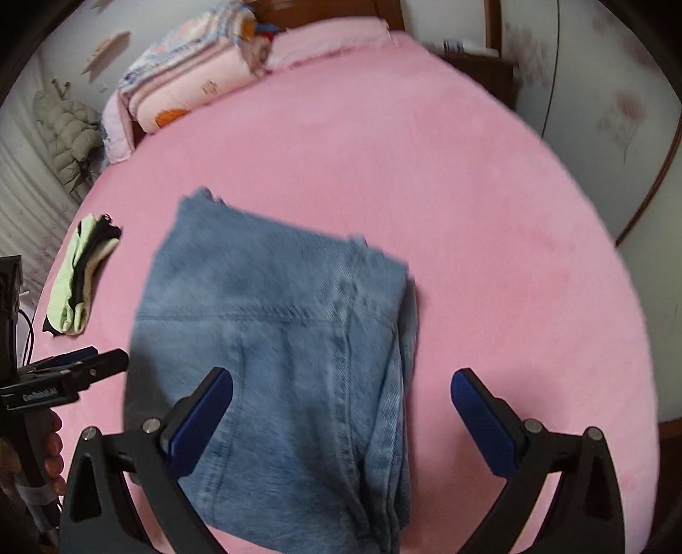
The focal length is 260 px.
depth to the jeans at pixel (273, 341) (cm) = 19.6
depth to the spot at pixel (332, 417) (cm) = 16.9
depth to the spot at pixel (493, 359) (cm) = 18.0
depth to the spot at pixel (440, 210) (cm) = 26.5
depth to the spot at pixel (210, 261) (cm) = 21.3
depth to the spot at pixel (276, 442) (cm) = 16.5
